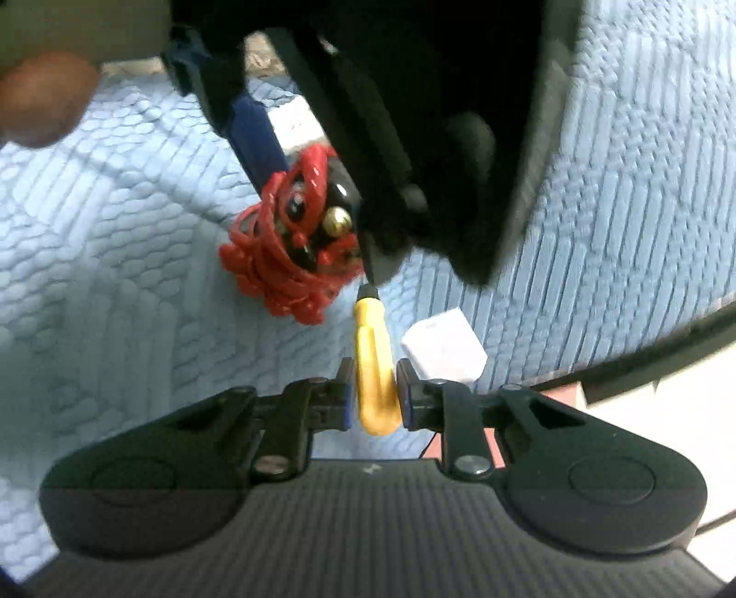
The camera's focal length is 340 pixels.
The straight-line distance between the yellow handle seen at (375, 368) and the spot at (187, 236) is 0.129 m.
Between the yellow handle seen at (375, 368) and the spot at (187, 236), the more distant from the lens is the spot at (187, 236).
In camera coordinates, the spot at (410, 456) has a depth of 0.231 m.
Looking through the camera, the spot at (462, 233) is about 0.085 m away.
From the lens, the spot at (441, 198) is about 0.083 m away.
